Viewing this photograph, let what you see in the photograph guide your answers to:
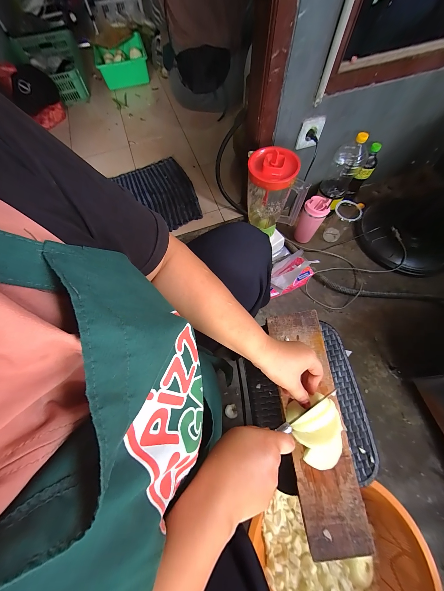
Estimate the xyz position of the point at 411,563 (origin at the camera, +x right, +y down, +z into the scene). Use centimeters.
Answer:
(39.8, 56.4, 43.7)

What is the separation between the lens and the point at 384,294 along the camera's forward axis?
0.744 m

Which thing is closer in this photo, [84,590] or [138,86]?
[84,590]

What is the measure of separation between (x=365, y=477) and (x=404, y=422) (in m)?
0.412

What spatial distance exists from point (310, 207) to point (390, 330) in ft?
1.650

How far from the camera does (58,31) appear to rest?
1315 mm

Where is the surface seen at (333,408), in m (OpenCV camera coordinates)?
(0.175, 0.178, 0.329)

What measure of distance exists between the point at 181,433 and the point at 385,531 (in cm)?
65.7

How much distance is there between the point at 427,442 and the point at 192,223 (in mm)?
1044

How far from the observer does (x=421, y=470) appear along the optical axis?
0.565 m

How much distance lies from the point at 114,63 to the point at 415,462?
2213 mm

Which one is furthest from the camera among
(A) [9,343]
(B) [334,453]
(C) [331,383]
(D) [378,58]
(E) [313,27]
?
(D) [378,58]

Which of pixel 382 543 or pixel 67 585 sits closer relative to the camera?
pixel 67 585

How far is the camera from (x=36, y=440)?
11.1cm

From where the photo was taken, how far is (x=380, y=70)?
1.846 feet

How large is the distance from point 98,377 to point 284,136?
31.49 inches

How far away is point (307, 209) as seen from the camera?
725 mm

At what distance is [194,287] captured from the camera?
292mm

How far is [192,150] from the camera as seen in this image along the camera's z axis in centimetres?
104.9

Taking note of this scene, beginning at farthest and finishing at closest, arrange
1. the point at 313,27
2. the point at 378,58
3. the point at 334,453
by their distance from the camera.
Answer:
the point at 378,58 > the point at 313,27 > the point at 334,453

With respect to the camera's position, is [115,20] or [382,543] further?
[115,20]

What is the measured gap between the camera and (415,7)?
499 mm

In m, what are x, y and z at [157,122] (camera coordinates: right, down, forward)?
(-0.343, -0.913, 1.098)
